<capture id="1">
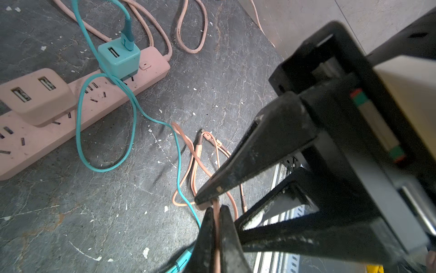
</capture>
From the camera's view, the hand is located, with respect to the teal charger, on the right.
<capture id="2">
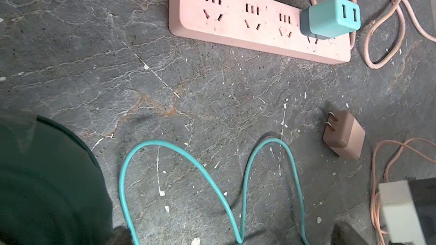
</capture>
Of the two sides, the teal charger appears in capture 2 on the right.
